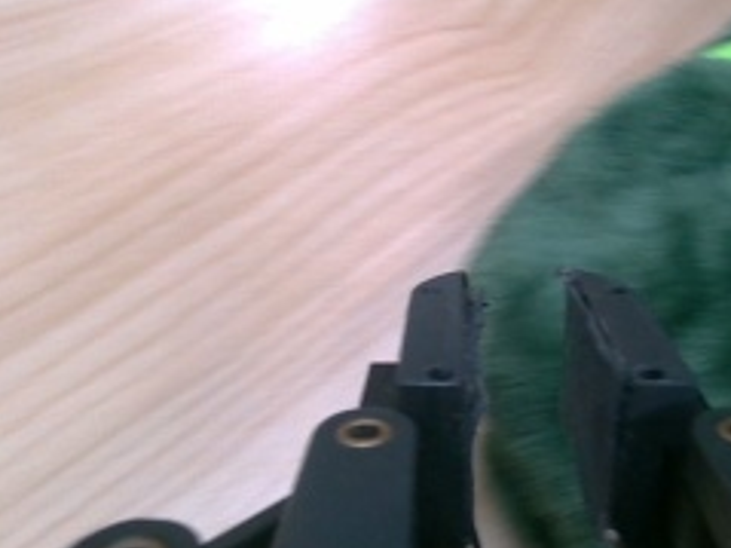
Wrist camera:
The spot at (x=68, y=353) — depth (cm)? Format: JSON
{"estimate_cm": 17.1}
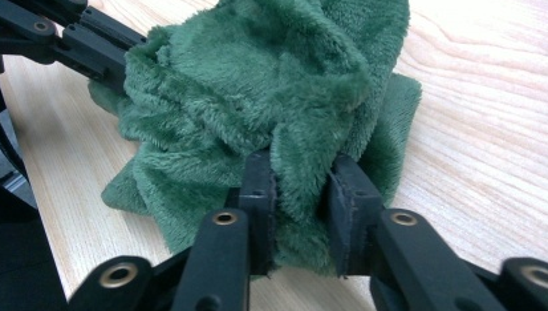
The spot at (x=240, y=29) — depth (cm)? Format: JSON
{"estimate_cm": 11.5}
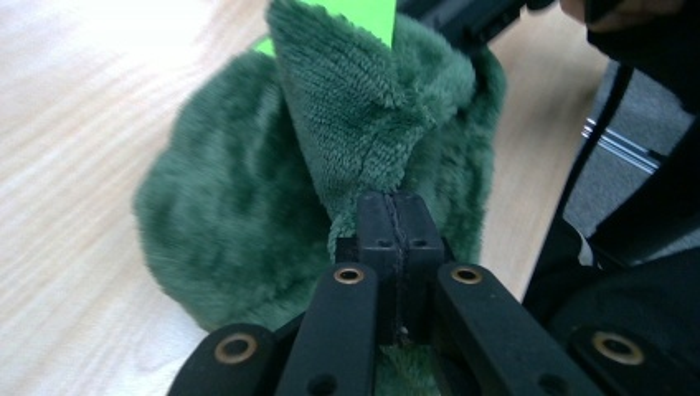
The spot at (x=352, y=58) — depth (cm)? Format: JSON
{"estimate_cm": 9.7}
